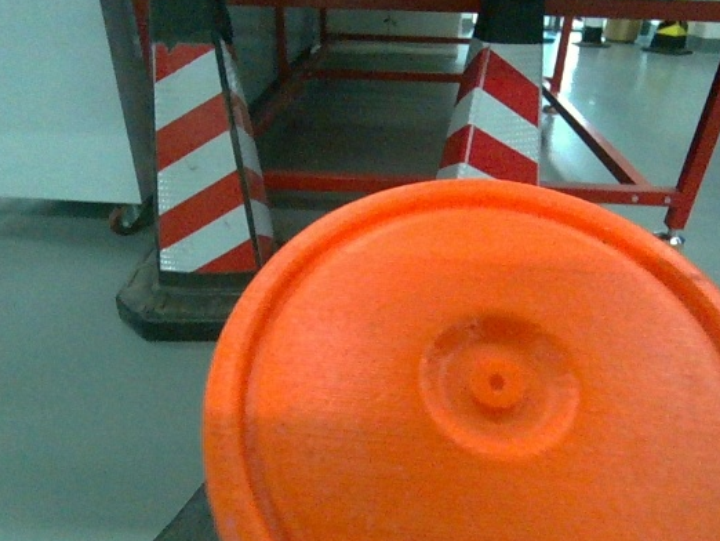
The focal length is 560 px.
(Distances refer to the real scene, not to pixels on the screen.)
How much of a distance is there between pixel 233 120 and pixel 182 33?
0.151m

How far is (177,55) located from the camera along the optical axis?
0.901m

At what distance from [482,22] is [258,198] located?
1.658 feet

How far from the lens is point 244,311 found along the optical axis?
78 mm

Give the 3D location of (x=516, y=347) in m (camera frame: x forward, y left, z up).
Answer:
(0.079, -0.022, -0.011)

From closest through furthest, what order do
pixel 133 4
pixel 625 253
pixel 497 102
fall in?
pixel 625 253 → pixel 497 102 → pixel 133 4

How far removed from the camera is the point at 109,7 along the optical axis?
115.0 cm

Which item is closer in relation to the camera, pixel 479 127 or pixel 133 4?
pixel 479 127

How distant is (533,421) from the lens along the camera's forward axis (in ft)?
0.252

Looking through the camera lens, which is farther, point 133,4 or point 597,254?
point 133,4

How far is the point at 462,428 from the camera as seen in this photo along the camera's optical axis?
7.7 cm

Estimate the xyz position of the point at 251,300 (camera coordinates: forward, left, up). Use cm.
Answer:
(7.7, 1.5, -0.4)

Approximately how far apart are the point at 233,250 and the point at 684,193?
108.1 centimetres

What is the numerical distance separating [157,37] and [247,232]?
1.138ft

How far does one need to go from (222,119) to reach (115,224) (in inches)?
23.02

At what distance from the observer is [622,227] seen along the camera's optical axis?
0.237 ft

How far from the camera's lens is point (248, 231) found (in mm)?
1030

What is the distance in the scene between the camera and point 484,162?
99.5 centimetres

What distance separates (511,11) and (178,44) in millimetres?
537

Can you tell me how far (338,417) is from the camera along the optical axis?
8.0 cm

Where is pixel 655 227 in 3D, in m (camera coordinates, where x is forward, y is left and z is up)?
(1.457, -0.791, 0.117)

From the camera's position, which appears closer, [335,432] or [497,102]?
[335,432]

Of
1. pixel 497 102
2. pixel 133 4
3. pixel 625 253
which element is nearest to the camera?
pixel 625 253
